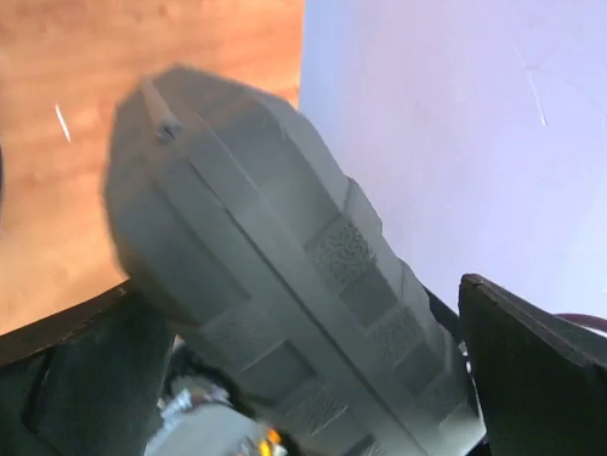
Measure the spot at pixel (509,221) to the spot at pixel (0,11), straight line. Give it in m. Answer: 0.626 m
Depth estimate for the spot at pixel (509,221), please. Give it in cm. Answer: 67.1 cm
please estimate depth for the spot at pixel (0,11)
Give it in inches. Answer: 11.7 in
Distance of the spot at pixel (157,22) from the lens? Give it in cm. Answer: 41.1 cm
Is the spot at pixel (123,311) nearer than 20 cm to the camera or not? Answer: yes
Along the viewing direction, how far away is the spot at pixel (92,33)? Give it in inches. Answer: 14.2 in
